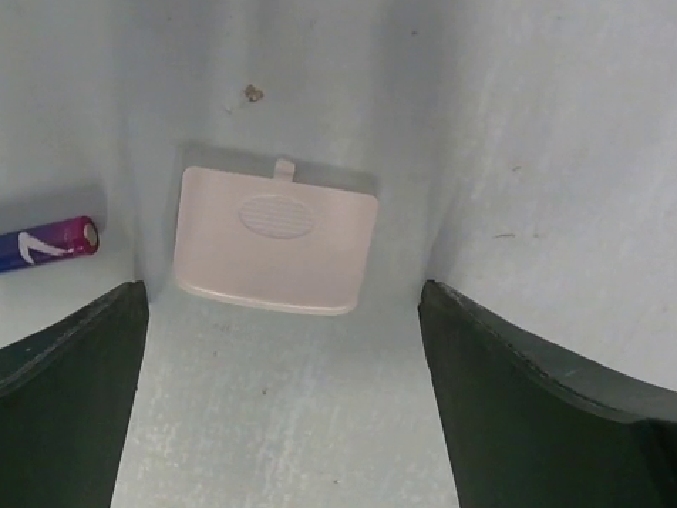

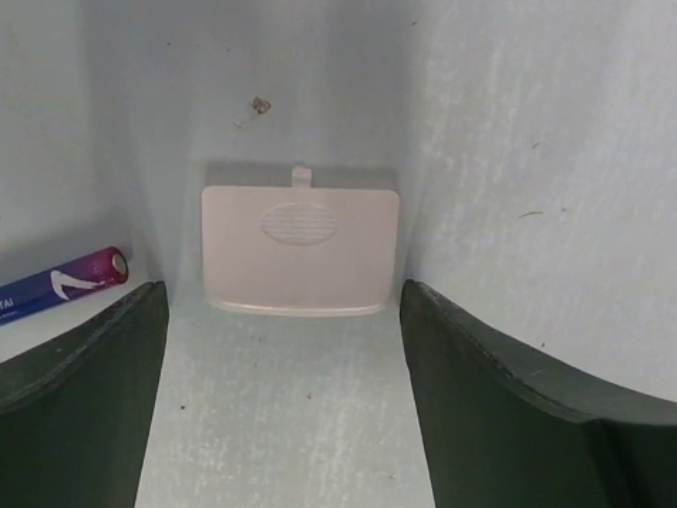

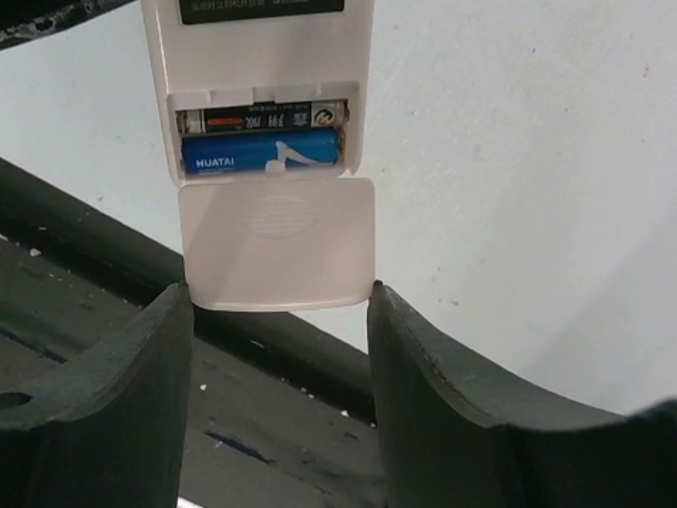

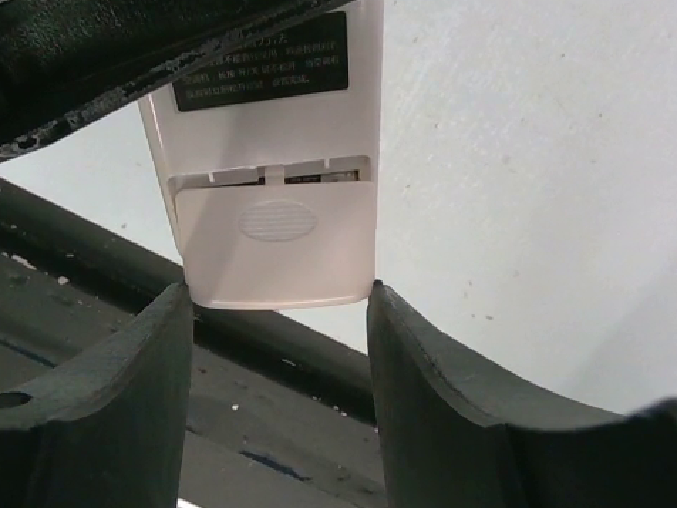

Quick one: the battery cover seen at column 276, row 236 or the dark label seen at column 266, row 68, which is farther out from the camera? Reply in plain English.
My answer is the battery cover.
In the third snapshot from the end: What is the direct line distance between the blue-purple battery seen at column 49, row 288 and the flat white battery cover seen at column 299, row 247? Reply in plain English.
Around 65 millimetres, point to point.
